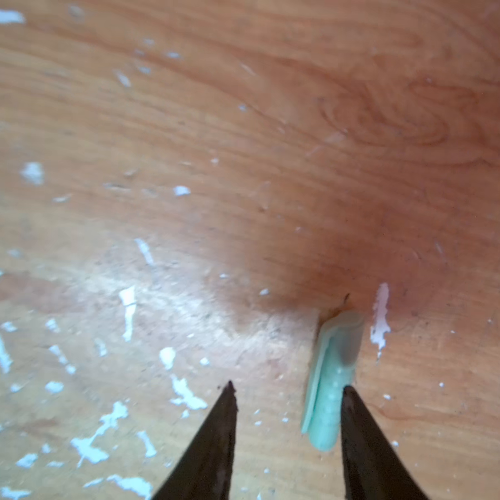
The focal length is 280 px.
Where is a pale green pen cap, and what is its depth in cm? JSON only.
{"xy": [338, 346], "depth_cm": 11.3}
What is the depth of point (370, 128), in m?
0.097
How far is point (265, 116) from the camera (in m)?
0.095
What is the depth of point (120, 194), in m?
0.100
